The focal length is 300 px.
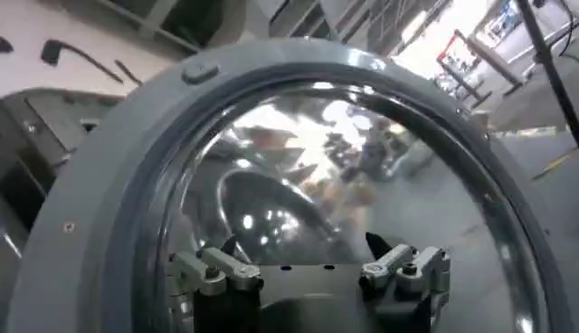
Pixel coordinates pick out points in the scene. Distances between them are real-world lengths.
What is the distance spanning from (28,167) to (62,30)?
2.723 metres

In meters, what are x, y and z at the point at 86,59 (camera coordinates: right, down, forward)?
(-1.596, -0.869, 2.317)

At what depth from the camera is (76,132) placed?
1.389 feet

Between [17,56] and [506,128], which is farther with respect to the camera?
[506,128]

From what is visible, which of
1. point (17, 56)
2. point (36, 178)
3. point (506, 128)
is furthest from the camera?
point (506, 128)

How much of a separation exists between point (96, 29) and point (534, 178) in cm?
367.0

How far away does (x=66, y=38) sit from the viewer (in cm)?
233.0

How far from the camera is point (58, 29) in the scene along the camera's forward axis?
7.681 feet

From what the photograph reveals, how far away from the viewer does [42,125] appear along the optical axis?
400 millimetres

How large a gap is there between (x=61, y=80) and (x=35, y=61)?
162 millimetres

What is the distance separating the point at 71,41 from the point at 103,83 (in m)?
0.525

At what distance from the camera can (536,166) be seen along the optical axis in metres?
1.495

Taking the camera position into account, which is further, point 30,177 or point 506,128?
point 506,128

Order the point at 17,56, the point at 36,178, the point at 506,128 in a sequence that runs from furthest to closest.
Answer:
the point at 506,128 → the point at 17,56 → the point at 36,178

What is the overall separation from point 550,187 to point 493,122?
2089 millimetres

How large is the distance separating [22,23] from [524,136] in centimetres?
347.1

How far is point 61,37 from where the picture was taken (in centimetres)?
227.0

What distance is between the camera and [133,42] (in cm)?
343.4

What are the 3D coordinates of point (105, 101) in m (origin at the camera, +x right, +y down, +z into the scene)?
(-0.315, -0.117, 0.505)

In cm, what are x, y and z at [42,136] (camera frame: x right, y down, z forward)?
(-32.9, -4.5, 39.4)

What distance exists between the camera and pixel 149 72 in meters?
3.119

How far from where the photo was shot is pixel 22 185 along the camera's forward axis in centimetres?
39.5
